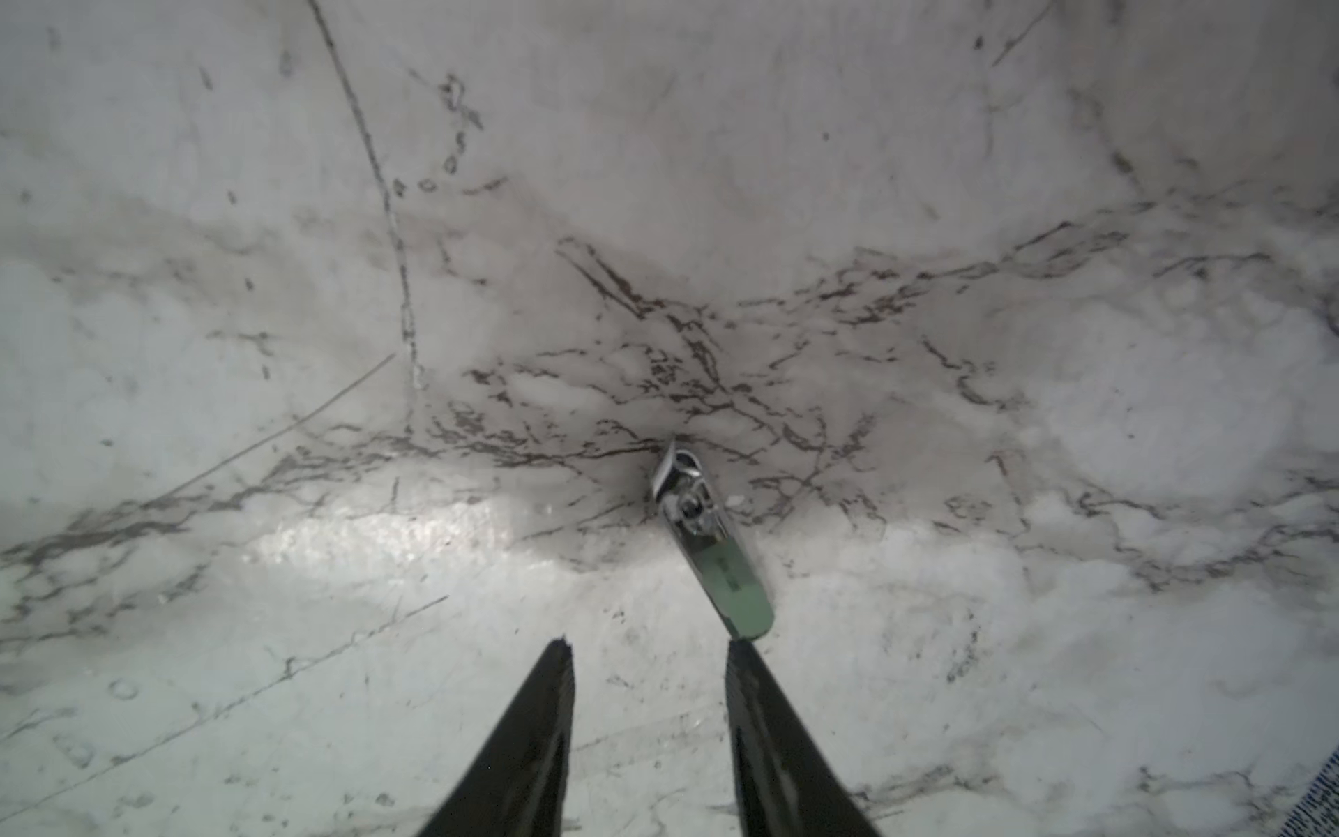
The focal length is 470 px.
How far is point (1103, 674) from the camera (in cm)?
15.2
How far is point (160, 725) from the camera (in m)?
0.111
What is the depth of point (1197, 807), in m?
0.185
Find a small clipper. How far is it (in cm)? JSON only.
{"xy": [681, 486], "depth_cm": 10.6}
